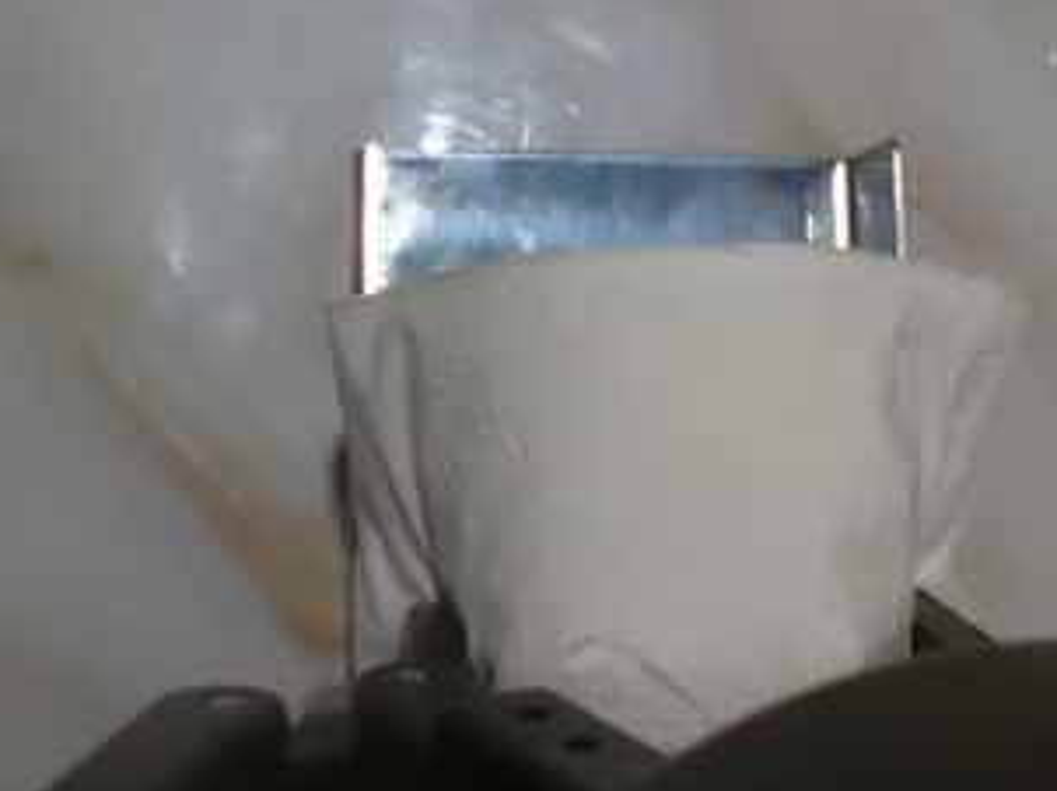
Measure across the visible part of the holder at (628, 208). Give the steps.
Physical size ~ 10.6 cm
Edges: (354, 218), (904, 215)
Size in the image = sqrt((904 - 354)**2 + (218 - 215)**2) = 550 px
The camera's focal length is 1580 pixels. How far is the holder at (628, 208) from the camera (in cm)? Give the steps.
Distance from the camera = focal length * physical size / size in the image = 1580 * 10.6 / 550 = 30.5 cm
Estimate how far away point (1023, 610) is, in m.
0.30
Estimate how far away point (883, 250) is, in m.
0.30
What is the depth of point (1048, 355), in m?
0.30
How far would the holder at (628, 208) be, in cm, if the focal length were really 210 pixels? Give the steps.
Distance from the camera = focal length * physical size / size in the image = 210 * 10.6 / 550 = 4.0 cm
